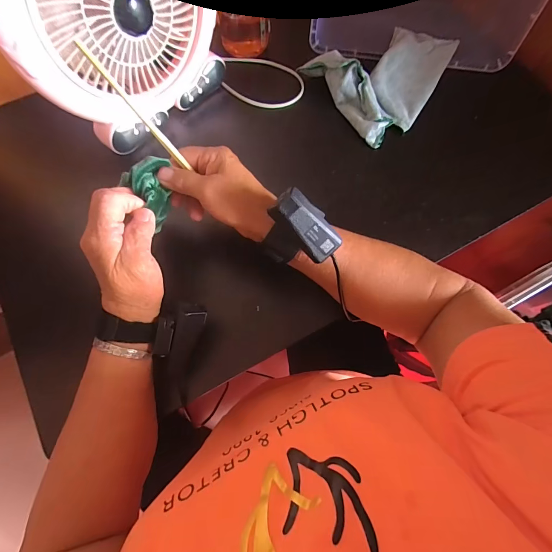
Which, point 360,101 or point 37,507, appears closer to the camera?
point 37,507

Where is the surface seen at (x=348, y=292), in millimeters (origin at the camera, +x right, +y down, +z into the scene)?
(74, 17, 329)

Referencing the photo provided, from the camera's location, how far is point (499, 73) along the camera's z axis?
486 millimetres

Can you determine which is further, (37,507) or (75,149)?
(75,149)

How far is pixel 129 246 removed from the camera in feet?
0.889

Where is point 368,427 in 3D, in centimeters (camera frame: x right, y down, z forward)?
(6.1, 9.9, 21.1)

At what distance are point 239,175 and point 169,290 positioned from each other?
0.565ft

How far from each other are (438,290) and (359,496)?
0.660 ft

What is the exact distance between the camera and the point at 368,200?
1.379 ft

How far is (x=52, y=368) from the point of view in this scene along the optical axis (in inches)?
17.91

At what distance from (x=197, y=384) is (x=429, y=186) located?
0.385 m

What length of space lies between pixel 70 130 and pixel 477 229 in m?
0.640

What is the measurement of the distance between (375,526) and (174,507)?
0.436 ft

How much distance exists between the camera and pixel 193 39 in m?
0.407

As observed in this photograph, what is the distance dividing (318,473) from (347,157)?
38.5 centimetres

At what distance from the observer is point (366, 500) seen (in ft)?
0.571

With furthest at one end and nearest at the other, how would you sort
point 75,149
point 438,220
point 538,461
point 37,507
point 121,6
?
point 75,149 > point 438,220 > point 121,6 > point 37,507 > point 538,461

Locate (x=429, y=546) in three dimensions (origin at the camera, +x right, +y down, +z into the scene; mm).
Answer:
(71, 125, 148)

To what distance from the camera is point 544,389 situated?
195mm

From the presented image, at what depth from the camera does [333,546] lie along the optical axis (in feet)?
0.529

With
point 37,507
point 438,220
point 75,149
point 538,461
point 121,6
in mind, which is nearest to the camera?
point 538,461

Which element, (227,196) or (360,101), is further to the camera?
(360,101)

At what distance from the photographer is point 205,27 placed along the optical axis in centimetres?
40.6
